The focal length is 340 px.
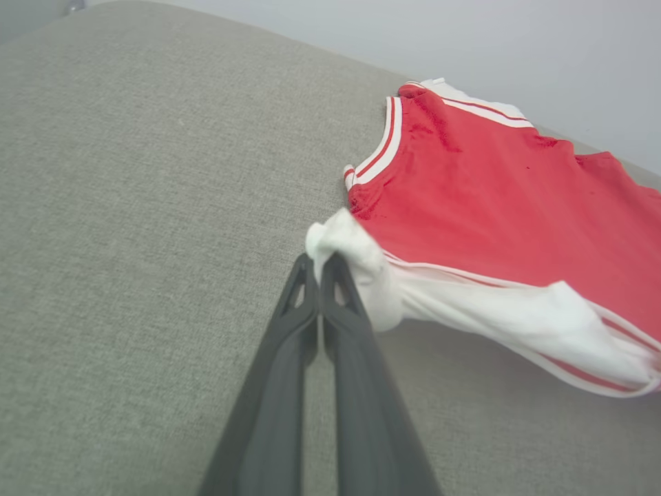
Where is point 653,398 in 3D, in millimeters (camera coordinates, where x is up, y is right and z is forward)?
(-100, 214, 214)

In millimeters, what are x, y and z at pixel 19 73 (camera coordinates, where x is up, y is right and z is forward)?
(139, -247, 258)

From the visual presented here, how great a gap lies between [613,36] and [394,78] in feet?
1.30

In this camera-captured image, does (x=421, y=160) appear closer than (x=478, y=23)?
Yes

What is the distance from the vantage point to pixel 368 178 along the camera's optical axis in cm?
25.5

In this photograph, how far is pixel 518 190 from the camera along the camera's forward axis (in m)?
0.29

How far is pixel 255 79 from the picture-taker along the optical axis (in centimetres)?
31.8

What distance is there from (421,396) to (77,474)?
6.12 inches

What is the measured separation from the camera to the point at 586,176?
34.9 centimetres

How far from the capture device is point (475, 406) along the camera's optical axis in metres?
0.18

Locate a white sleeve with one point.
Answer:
[349, 259]

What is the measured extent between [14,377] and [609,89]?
80.8 cm

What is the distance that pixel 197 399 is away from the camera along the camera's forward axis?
157mm

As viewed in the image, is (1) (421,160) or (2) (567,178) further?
(2) (567,178)

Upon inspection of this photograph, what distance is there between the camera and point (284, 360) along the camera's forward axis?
0.07 m

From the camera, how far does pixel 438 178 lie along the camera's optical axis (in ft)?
0.91

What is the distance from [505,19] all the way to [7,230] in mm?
652

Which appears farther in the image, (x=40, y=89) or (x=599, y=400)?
(x=40, y=89)
